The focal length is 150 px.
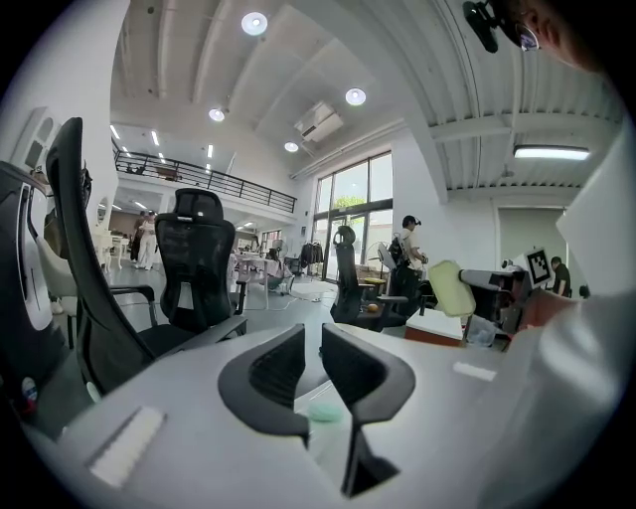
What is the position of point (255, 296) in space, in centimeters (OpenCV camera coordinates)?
(-112.6, 85.3, 267.9)

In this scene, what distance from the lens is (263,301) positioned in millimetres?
2480

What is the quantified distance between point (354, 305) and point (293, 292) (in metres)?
2.485

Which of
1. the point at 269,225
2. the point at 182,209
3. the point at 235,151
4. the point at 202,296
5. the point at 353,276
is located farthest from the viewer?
the point at 269,225

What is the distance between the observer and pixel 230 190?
476.8 centimetres

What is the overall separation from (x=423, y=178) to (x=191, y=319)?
4.675 metres

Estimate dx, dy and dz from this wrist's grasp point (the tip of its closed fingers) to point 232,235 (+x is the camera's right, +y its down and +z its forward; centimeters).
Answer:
(-44.5, -14.2, 61.7)

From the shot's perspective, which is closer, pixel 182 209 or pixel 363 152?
pixel 182 209

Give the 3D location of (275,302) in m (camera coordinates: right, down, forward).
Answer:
(-0.695, 0.897, 2.524)

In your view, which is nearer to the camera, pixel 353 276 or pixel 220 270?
pixel 220 270

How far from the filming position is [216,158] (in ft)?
14.559

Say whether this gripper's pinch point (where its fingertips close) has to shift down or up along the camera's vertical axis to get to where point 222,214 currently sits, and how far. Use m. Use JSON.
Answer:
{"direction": "up", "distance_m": 0.261}

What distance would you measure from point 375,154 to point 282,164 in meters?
4.051

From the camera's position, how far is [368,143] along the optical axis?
4.262 m

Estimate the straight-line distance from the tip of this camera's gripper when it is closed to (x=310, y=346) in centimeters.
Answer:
151.4

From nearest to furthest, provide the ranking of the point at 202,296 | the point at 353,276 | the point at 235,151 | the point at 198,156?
the point at 202,296 < the point at 353,276 < the point at 198,156 < the point at 235,151

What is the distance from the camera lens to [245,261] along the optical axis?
1.915 metres

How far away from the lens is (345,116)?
3.897 metres

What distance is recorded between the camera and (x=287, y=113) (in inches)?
162.26

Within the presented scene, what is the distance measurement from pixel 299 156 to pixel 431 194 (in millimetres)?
5825

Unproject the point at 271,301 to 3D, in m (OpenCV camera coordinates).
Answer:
(-0.768, 0.883, 2.528)

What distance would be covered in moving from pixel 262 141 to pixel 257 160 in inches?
35.75

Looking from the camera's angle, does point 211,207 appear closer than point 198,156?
Yes

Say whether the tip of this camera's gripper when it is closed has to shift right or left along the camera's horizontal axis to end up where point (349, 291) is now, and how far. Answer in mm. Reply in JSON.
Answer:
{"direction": "right", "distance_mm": 257}

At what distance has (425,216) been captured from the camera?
117.08 inches

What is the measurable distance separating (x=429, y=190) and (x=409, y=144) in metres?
1.578

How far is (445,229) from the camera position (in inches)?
104.10
